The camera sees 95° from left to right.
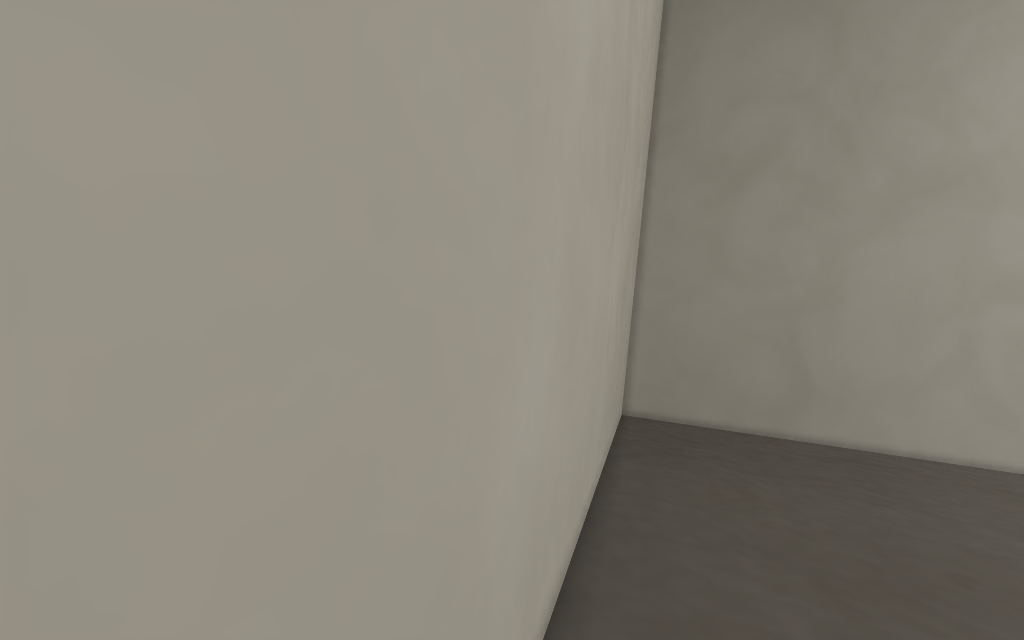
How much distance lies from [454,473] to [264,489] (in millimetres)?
94

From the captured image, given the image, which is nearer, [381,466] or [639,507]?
[381,466]

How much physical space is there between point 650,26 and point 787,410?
1505 mm

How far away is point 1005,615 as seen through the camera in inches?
22.40

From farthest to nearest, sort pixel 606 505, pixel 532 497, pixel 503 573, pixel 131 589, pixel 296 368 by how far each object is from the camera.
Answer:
pixel 606 505 → pixel 532 497 → pixel 503 573 → pixel 296 368 → pixel 131 589

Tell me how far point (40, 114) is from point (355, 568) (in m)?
0.103

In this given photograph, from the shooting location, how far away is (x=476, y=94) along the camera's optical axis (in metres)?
0.154

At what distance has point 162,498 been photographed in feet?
0.209

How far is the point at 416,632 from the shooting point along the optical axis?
150 millimetres

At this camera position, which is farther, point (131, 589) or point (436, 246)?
point (436, 246)

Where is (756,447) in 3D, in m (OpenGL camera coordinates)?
(0.831, -0.433, -1.598)

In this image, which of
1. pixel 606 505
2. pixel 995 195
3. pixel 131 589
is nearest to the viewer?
pixel 131 589

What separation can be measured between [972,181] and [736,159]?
0.833 m

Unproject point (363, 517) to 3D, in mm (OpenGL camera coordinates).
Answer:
(-36, -47, -113)

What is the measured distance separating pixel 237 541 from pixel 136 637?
16 mm

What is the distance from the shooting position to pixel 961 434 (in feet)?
5.675

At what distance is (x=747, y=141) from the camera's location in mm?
2003

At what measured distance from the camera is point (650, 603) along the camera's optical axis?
1.651ft

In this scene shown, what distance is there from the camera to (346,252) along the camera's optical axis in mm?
97

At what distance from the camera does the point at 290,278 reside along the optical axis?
0.082 m

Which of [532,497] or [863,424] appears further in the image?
[863,424]

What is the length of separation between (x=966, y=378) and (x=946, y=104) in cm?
105.5

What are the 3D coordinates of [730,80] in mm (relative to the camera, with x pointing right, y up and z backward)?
(948, 1039, -2040)
